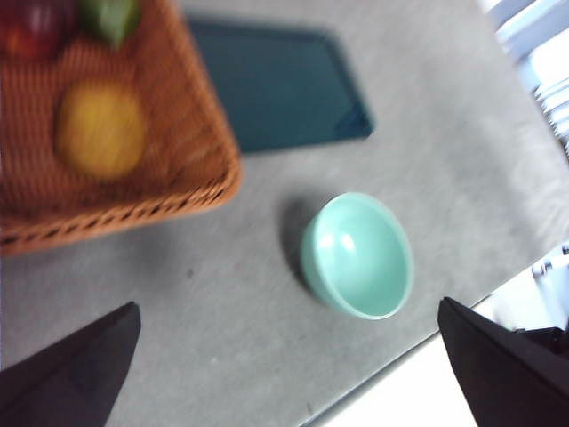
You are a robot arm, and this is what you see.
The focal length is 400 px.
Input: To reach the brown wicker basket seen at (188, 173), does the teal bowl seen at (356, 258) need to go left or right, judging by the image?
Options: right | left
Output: left
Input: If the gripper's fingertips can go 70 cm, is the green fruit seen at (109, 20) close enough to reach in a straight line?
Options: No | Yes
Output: Yes
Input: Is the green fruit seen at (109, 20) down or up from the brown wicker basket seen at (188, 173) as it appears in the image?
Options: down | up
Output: up
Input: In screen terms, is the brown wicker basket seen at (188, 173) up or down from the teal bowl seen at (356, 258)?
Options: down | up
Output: up
